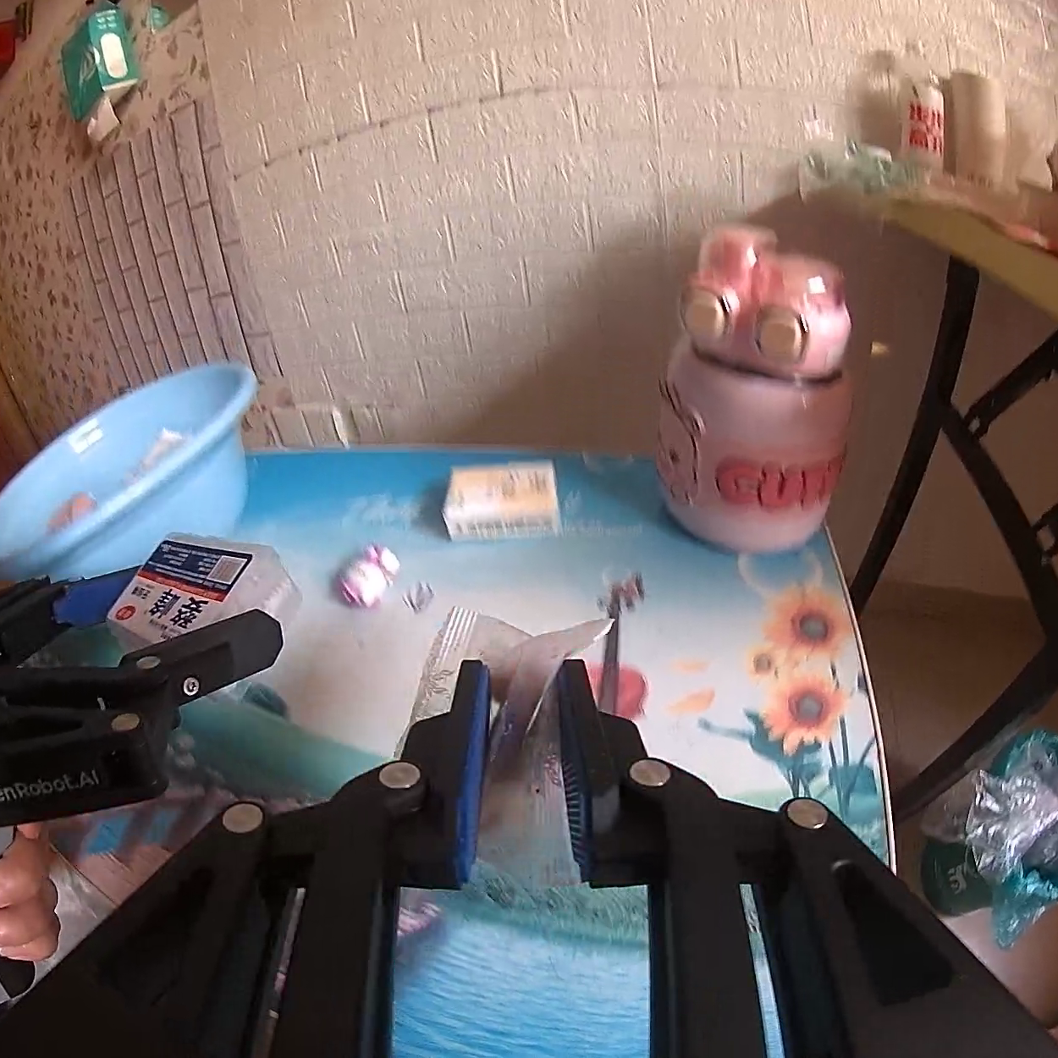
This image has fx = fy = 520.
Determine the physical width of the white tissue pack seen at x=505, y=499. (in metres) 0.063 metres.
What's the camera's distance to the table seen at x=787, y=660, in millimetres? 211 millimetres.
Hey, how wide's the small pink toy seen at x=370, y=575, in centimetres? 3.7 centimetres.
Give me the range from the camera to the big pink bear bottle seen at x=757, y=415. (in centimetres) 21.0 centimetres.
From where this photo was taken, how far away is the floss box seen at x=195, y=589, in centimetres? 15.1 centimetres.
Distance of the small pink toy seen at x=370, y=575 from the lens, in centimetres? 25.9 centimetres.
